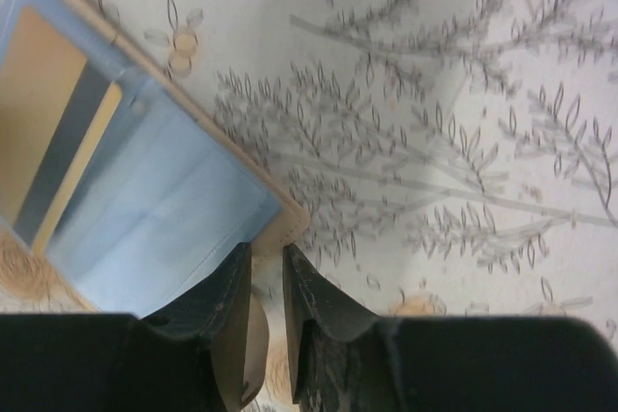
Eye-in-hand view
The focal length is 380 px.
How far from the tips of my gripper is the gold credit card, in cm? 10 cm.
